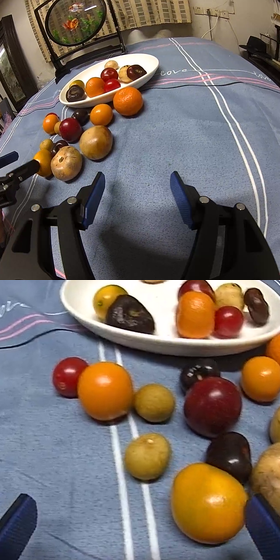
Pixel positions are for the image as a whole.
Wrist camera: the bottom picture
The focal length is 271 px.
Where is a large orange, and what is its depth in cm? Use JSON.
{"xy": [208, 503], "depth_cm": 11.4}
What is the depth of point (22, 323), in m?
0.26
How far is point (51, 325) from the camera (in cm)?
24.7
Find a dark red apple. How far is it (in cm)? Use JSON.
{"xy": [212, 406], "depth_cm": 16.0}
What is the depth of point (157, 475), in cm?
14.9
